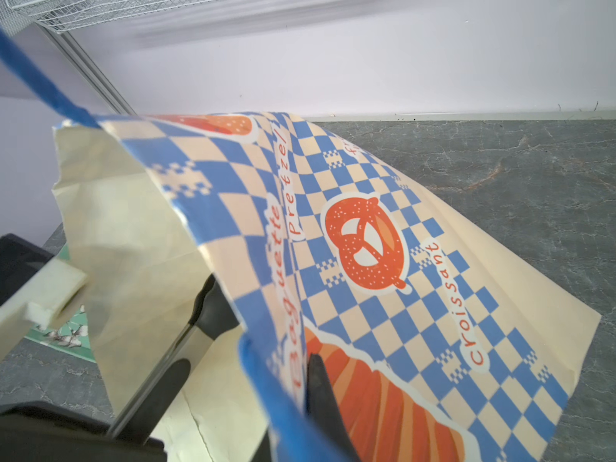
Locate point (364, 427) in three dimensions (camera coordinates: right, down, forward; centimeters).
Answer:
(2.3, 7.6, 11.1)

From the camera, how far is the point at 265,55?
1.675 feet

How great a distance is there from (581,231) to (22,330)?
541mm

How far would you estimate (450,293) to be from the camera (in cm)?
18.7

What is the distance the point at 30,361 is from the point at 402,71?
0.80 meters

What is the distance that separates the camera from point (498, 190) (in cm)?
39.2

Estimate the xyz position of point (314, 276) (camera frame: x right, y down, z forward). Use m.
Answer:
(0.004, 0.024, 0.149)

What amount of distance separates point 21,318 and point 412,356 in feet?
0.66

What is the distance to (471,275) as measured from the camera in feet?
0.67

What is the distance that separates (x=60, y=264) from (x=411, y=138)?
0.50 m

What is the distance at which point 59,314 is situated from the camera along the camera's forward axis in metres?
0.14

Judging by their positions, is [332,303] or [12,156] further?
[12,156]

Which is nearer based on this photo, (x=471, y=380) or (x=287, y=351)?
(x=287, y=351)

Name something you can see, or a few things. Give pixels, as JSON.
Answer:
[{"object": "blue cord handle", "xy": [276, 408]}]

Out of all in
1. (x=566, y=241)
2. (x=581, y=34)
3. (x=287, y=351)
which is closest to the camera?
(x=287, y=351)

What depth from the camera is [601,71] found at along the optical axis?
15.67 inches

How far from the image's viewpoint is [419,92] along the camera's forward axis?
491mm

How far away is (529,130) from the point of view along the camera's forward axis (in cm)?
42.9
